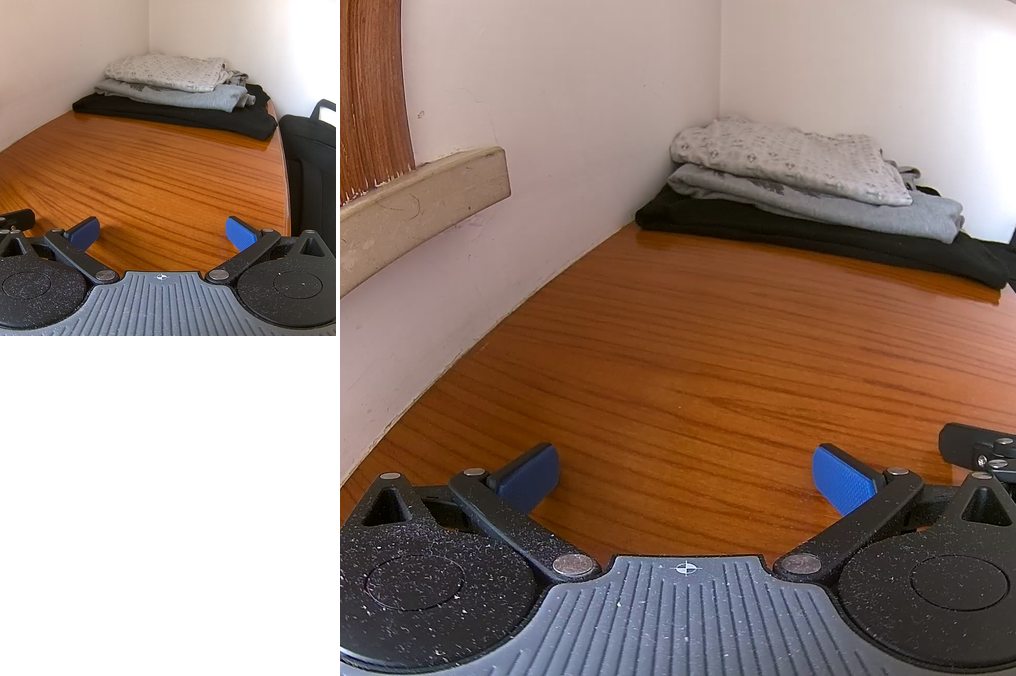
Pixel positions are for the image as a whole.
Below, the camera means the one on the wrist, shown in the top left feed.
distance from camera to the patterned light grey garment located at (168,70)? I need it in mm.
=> approximately 401 millimeters
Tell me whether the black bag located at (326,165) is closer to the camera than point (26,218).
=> no
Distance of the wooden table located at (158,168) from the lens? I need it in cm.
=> approximately 22 centimeters
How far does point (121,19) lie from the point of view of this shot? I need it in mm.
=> approximately 411 millimeters
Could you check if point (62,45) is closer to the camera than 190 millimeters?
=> no
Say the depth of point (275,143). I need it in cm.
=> approximately 28 centimeters
